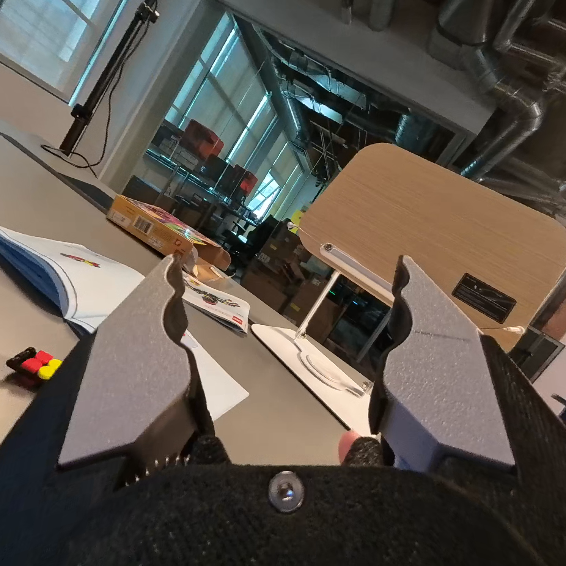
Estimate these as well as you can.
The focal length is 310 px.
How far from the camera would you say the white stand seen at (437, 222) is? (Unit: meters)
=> about 0.449 meters
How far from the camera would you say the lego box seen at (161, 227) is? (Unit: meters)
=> about 0.507 meters
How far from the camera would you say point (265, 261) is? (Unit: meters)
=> about 4.293 meters
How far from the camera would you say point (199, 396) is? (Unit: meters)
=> about 0.076 meters
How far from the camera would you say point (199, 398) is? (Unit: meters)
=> about 0.076 meters
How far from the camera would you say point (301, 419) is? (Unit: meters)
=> about 0.318 meters
